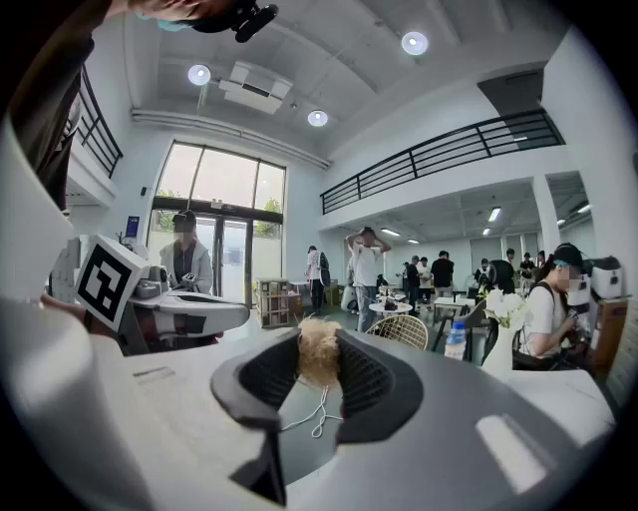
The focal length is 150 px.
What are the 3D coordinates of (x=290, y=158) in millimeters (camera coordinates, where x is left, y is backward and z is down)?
(980, -4456, -3237)

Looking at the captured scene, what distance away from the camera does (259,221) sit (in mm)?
4077

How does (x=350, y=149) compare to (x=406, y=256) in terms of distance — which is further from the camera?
(x=406, y=256)

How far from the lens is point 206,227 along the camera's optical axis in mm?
3347

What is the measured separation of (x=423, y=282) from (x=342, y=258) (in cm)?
284.8

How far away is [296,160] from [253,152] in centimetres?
144.4

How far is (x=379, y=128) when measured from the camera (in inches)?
128.10

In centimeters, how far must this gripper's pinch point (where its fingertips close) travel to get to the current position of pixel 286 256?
426.9

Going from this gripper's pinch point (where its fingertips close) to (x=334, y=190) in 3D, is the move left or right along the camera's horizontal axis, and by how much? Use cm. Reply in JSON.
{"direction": "right", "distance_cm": 48.1}

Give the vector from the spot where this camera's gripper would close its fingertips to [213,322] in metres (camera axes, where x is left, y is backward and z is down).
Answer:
(0.108, -0.028, 0.020)

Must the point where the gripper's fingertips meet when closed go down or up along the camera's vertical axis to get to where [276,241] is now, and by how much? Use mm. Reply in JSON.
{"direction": "up", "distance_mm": 479}

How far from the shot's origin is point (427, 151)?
237.9 centimetres

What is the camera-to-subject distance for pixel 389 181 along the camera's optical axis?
315.9cm

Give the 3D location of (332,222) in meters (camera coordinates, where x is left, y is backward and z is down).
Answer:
(-0.380, -4.533, -1.022)

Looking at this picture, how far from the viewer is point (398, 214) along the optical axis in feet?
12.274

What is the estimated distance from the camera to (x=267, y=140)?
3710 millimetres

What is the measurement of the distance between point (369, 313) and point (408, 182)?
2.663 metres

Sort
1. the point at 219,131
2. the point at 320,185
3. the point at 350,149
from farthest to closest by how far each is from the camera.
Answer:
1. the point at 320,185
2. the point at 350,149
3. the point at 219,131

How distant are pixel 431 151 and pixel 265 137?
14.090 ft

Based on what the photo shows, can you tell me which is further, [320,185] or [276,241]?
[320,185]

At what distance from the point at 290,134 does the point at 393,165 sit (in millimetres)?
3563

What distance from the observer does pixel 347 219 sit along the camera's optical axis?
4043 mm

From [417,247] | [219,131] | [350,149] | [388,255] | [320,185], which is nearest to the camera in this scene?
[219,131]

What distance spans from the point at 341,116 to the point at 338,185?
225.7cm

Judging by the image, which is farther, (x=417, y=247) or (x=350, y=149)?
(x=417, y=247)

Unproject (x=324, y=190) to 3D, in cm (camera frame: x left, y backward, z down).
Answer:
(-15.8, -509.8, -232.3)

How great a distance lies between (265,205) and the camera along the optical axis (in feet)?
13.719
